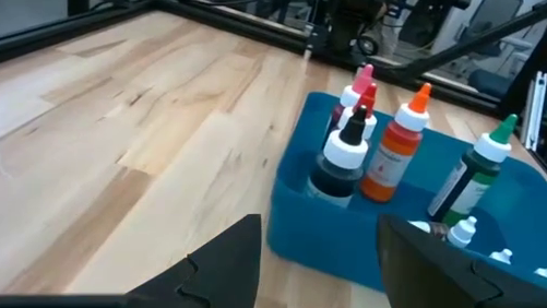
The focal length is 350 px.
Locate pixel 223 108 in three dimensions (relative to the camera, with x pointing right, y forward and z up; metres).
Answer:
(-0.061, 0.443, 0.055)

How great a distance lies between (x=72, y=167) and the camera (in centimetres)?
29.3

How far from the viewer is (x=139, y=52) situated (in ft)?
1.711

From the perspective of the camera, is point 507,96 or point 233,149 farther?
point 507,96

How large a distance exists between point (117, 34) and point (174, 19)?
0.555 ft

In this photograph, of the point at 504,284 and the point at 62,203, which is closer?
the point at 504,284

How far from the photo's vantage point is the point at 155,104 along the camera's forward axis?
41.2 centimetres

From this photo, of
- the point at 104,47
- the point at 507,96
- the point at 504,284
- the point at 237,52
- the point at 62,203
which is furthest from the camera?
the point at 507,96

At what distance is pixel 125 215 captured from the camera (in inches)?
10.42

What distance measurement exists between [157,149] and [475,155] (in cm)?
29.2

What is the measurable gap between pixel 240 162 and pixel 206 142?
4.4 cm

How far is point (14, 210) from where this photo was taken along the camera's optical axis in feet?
0.804

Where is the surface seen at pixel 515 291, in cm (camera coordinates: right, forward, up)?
(4.1, 5.7, -2.3)

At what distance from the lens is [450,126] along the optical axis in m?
0.598

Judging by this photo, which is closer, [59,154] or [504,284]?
[504,284]

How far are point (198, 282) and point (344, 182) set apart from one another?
182 millimetres

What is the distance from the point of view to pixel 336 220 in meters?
0.229

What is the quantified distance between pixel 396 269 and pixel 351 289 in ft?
0.610

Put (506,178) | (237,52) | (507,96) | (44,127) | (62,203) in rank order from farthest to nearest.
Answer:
(507,96), (237,52), (506,178), (44,127), (62,203)

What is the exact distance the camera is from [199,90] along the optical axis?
1.541 ft

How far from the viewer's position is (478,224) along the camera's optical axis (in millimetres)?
367

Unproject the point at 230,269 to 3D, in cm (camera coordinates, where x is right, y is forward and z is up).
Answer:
(-0.9, 7.2, -2.4)
